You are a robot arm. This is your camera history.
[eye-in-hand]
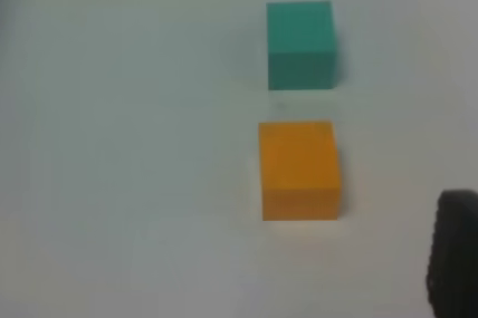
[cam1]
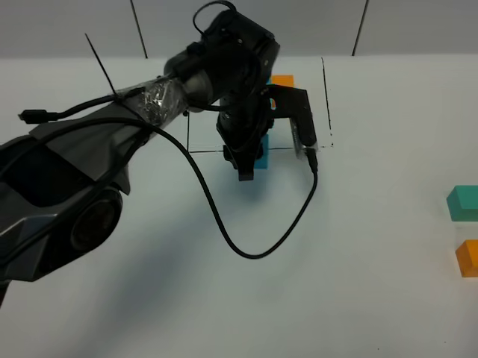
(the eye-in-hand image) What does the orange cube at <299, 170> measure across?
4.0 cm
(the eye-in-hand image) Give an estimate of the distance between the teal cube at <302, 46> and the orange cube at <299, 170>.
7.9 cm
